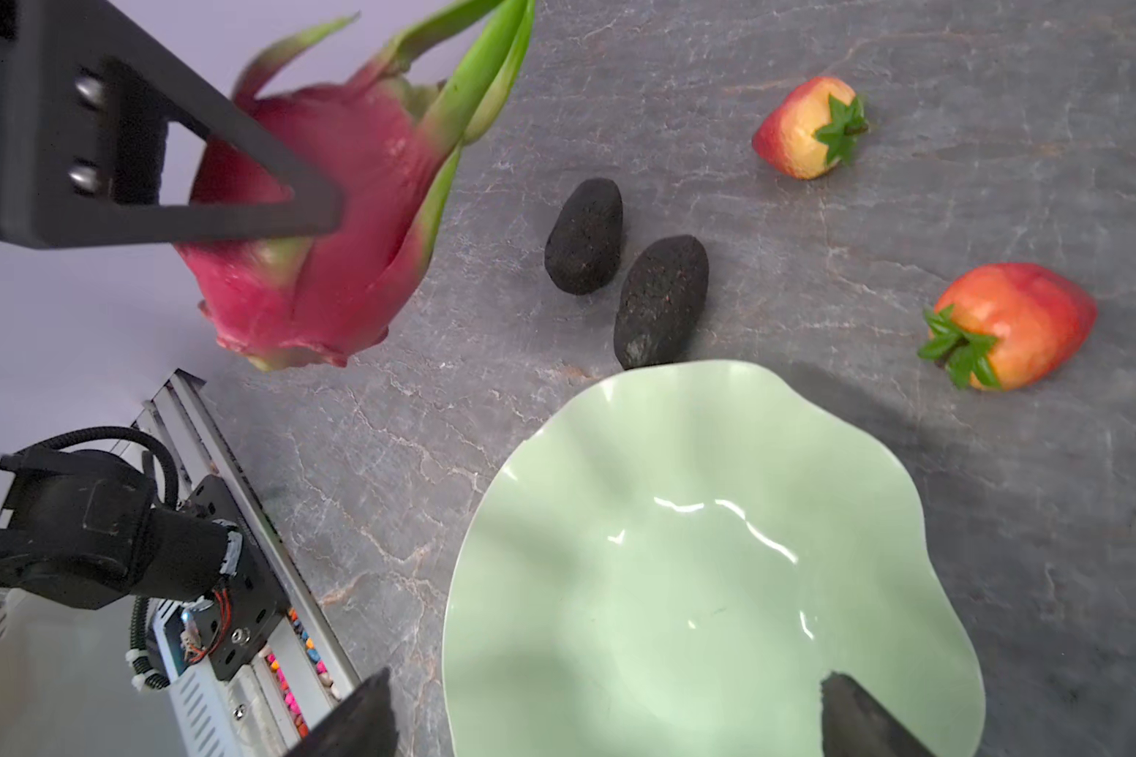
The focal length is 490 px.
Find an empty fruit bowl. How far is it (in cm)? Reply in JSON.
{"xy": [695, 608], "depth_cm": 26.2}
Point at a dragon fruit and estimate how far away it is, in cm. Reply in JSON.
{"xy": [367, 167], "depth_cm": 19.2}
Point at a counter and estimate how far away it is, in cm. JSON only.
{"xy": [1036, 608], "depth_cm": 21.2}
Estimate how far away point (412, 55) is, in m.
0.188
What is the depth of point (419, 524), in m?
0.369
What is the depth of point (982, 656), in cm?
21.2
